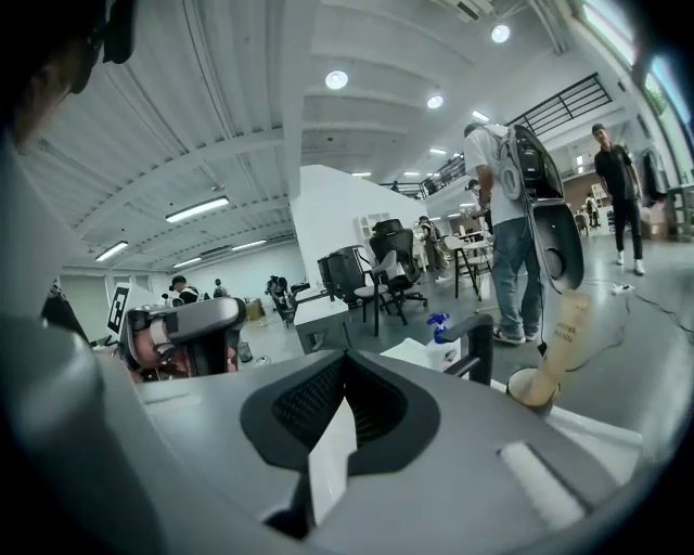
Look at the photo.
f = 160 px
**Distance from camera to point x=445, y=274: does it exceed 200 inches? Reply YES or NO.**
NO

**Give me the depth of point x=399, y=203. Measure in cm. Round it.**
447

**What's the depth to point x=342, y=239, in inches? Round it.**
152

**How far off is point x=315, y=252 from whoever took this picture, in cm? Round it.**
309

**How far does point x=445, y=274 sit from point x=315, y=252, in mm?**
2748

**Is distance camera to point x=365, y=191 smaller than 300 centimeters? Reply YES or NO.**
NO

